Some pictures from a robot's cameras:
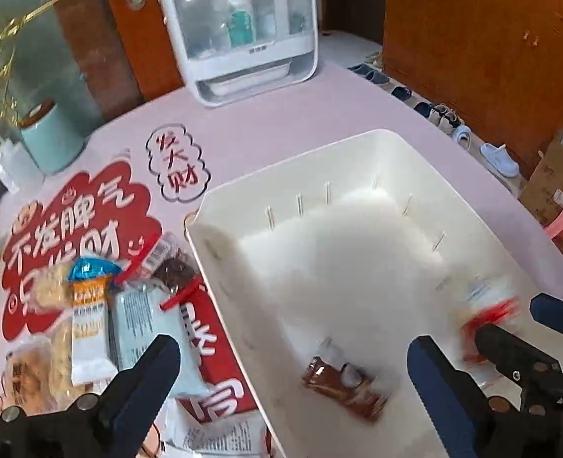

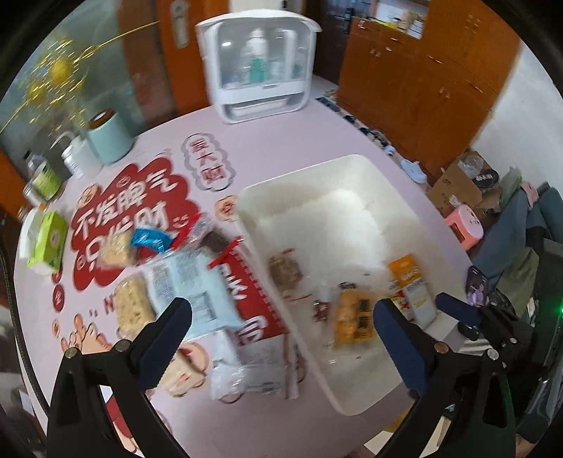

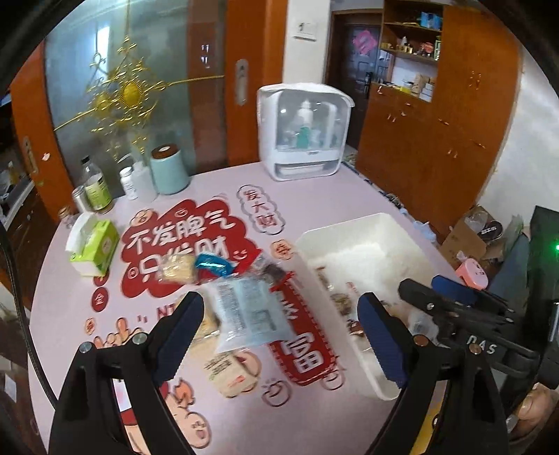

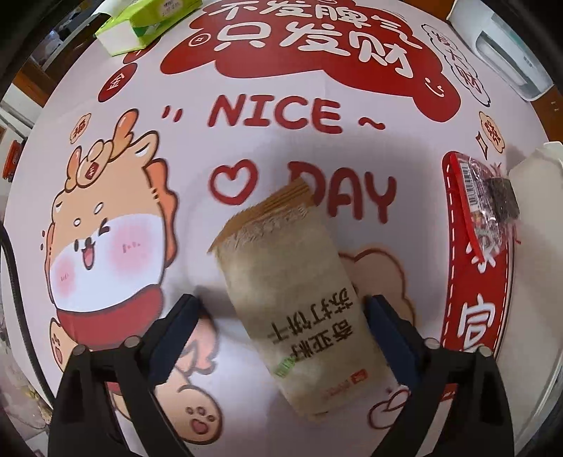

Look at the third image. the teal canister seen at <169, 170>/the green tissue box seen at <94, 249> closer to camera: green tissue box
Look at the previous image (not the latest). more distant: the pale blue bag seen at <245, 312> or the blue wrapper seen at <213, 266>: blue wrapper
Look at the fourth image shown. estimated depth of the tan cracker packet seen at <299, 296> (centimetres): 10.0
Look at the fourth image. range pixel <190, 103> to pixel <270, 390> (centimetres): 20.7
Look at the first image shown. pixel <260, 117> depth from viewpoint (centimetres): 50.3
